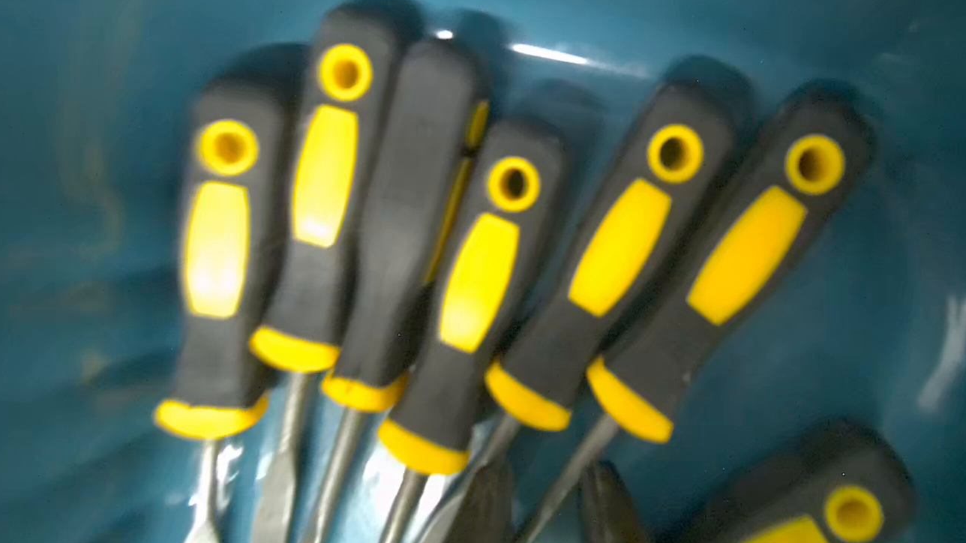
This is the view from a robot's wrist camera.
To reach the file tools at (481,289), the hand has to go left.
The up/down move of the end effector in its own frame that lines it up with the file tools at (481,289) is 38 millimetres up.
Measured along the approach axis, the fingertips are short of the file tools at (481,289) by 7 millimetres.
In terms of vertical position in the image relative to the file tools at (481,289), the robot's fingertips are further down.
